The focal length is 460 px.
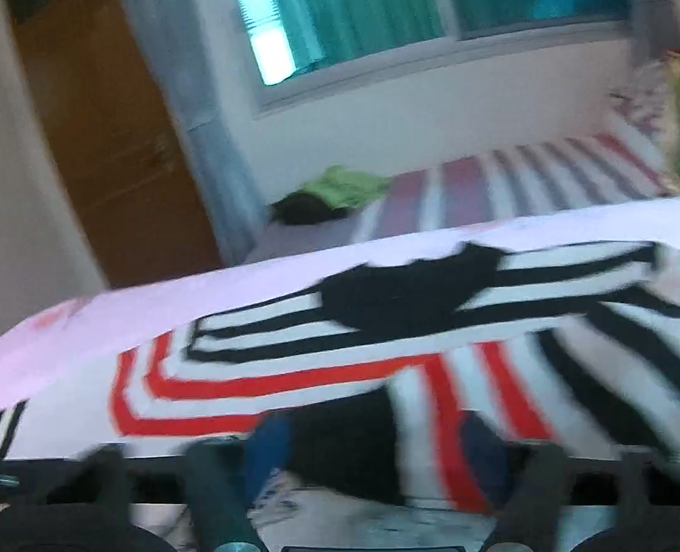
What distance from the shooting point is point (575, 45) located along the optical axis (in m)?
1.375

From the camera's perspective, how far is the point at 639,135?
112.5cm

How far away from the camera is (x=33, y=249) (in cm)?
193.7

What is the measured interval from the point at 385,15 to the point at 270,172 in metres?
0.764

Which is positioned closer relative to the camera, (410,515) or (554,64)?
(410,515)

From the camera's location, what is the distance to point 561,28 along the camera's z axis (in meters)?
1.383

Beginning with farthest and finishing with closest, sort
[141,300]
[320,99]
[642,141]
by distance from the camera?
1. [320,99]
2. [642,141]
3. [141,300]

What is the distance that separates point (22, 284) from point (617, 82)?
2691 millimetres

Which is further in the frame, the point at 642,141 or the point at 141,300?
the point at 642,141

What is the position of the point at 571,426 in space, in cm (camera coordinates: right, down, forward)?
(10.3, 6.6, 18.0)

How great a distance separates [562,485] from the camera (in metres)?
0.068

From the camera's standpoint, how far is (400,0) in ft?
4.940

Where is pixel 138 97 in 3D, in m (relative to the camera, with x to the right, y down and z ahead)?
(-0.869, -0.769, 1.751)

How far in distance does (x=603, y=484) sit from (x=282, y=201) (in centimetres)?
144.3

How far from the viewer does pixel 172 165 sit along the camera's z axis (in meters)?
1.848

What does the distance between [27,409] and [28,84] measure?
227.6 cm

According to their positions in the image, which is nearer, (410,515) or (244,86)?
(410,515)

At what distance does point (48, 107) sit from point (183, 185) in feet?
3.014

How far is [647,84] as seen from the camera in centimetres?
109.8

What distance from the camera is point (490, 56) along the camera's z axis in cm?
148.3

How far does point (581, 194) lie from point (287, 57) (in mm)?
1227

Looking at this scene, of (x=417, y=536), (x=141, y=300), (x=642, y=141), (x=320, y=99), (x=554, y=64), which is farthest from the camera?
(x=320, y=99)

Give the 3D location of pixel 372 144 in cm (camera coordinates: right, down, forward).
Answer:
(11.8, -49.5, 169.5)
